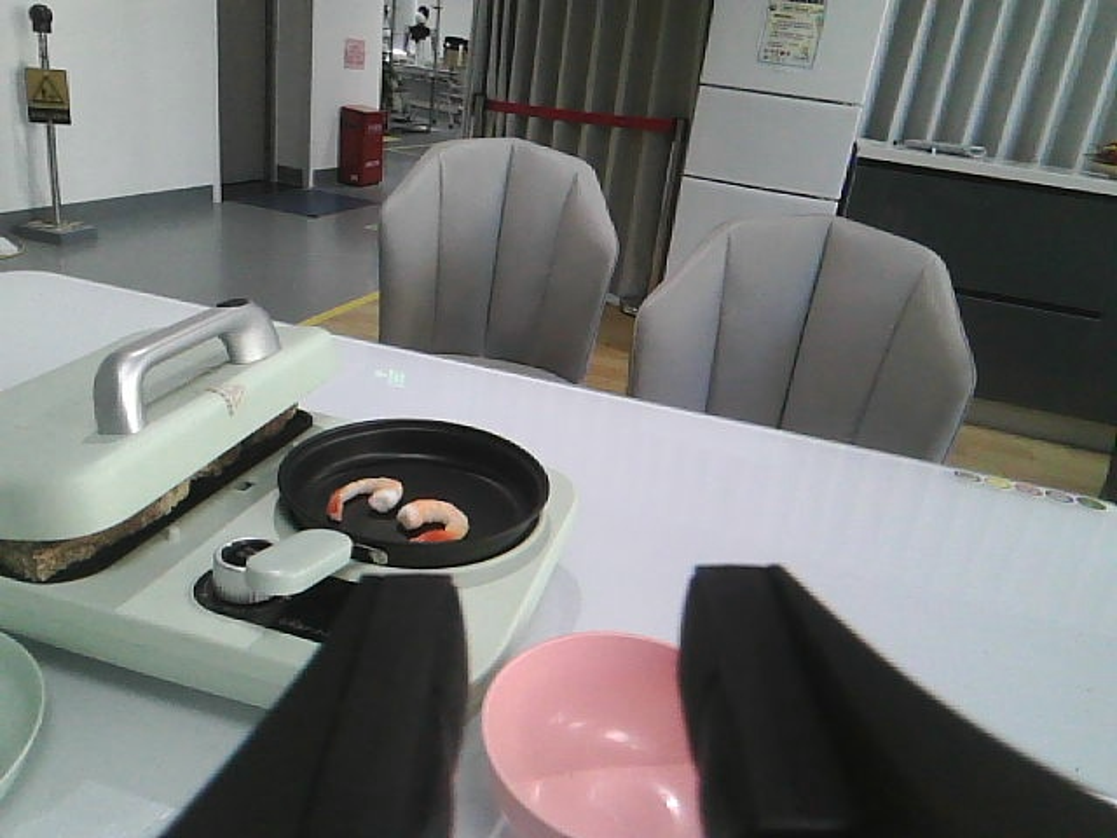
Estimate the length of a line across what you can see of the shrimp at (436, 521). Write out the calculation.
Real size ≈ 4.0 cm
Edge pixels: (398, 521), (466, 521)
Size in the image = 466 − 398 = 68 px
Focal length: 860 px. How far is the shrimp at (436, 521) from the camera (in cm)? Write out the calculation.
Depth = focal length × real size ÷ size in the image = 860 × 4.0 ÷ 68 = 50.6 cm
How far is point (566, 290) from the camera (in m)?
1.77
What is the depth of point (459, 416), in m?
0.82
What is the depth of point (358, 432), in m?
0.58
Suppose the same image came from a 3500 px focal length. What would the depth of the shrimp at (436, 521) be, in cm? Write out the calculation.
Depth = focal length × real size ÷ size in the image = 3500 × 4.0 ÷ 68 = 205.9 cm
